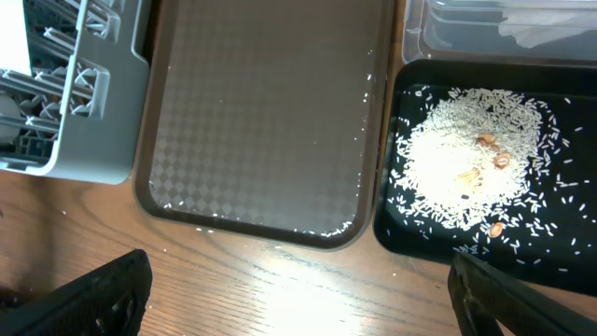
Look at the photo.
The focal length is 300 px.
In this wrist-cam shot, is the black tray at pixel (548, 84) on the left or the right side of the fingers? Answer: right
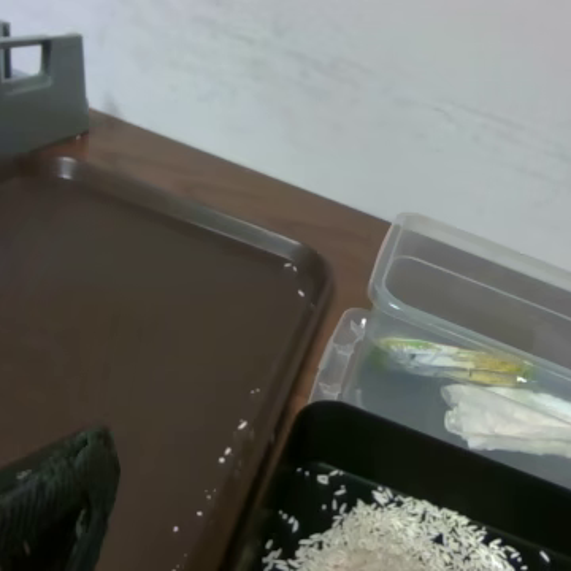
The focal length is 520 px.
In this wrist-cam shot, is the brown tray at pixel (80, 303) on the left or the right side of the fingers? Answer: left
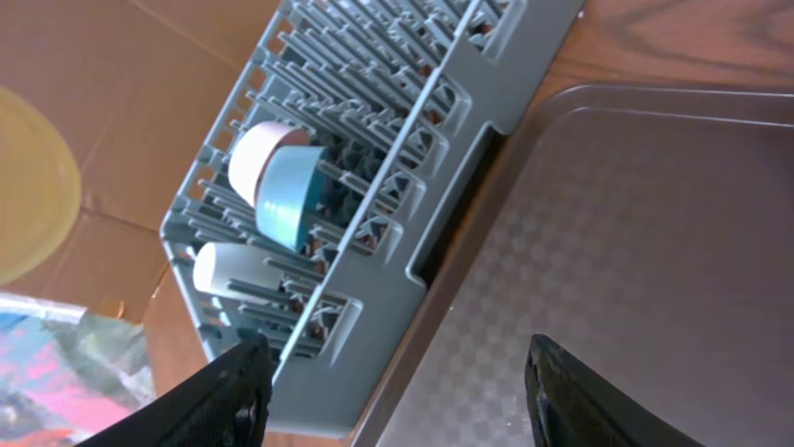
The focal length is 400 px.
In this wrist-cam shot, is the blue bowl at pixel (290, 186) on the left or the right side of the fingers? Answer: left
